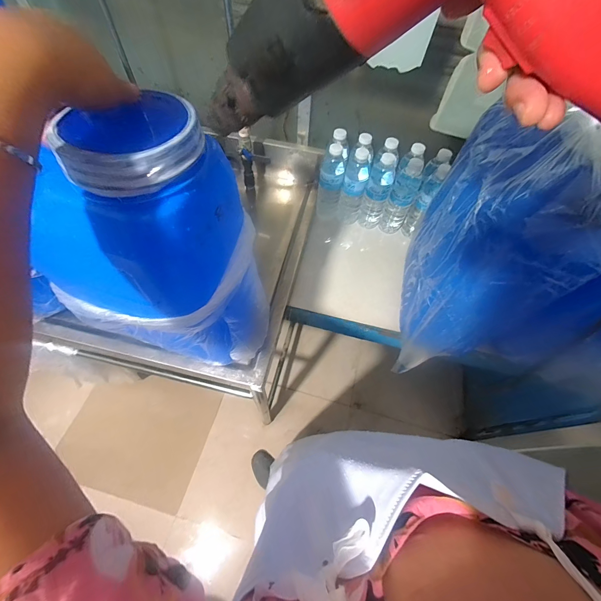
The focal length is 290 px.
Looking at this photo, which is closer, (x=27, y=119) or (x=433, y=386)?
(x=27, y=119)

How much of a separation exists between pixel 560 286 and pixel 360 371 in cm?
113.7

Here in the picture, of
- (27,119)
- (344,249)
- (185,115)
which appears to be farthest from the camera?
(344,249)

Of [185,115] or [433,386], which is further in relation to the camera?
[433,386]

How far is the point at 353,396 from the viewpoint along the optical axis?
1438 millimetres

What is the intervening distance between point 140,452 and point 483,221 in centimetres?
162.1

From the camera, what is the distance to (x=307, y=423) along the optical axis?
1.338 meters

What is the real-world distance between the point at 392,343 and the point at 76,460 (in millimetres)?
1437

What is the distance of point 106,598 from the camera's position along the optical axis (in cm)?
12.4

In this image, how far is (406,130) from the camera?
689 millimetres

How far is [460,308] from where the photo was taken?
477mm

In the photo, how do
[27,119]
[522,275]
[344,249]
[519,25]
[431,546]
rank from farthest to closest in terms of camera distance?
[344,249], [522,275], [431,546], [27,119], [519,25]

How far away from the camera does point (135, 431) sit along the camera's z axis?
139.5 cm

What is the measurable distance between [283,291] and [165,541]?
3.784 feet

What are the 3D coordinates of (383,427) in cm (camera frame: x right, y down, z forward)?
(41.1, 62.6, 142.4)

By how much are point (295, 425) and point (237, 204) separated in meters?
1.190

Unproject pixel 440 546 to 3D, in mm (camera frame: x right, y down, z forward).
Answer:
(93, 164, 192)

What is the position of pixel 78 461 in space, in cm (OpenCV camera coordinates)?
(-96.1, 69.5, 125.0)

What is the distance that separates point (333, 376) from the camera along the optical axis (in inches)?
57.15

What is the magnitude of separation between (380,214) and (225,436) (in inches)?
46.83

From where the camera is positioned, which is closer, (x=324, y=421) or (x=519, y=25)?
(x=519, y=25)

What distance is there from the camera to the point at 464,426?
140.0 centimetres

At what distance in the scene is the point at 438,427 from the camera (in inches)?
55.92
